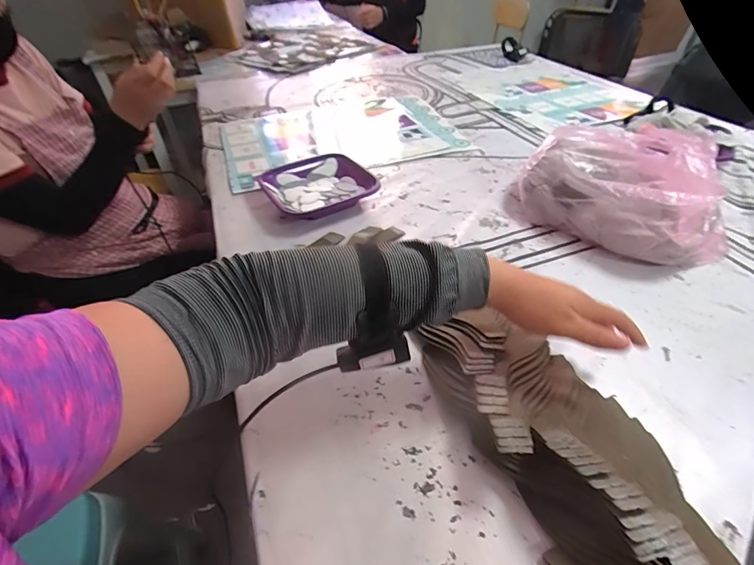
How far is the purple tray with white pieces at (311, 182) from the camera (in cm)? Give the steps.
Edges: (272, 202), (370, 172)
True size ≈ 19.0 cm
Size in pixels = √((370 − 272)² + (202 − 172)²) = 102 px
Focal length ≈ 390 px
Distance = focal length × true size / size in pixels = 390 × 19.0 / 102 = 72.6 cm
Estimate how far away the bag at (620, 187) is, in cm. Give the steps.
Edges: (514, 184), (723, 221)
True size ≈ 33.9 cm
Size in pixels = √((723 − 514)² + (221 − 184)²) = 212 px
Distance = focal length × true size / size in pixels = 390 × 33.9 / 212 = 62.4 cm
